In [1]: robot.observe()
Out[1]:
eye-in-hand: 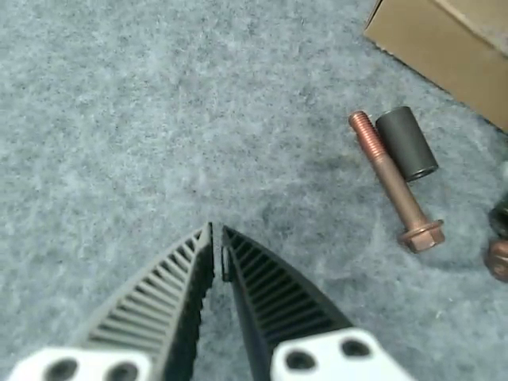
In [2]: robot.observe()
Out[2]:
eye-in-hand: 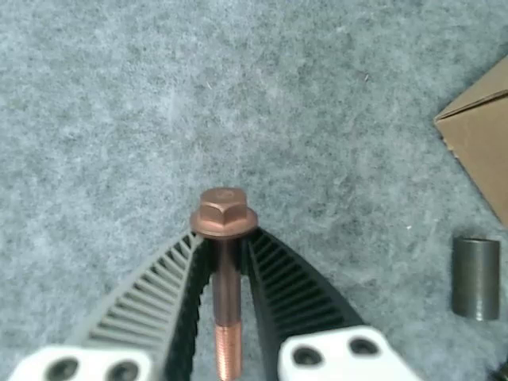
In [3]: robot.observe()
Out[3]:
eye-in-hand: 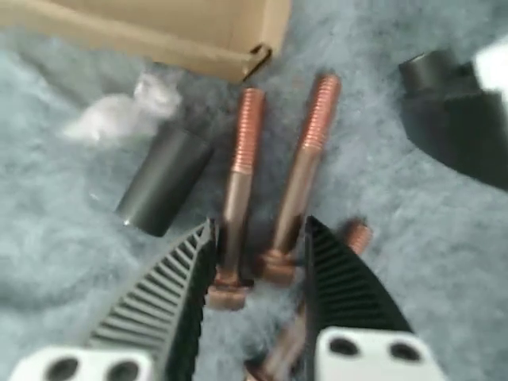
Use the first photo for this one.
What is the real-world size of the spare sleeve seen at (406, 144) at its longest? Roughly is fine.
I'd put the spare sleeve seen at (406, 144) at 4 cm.

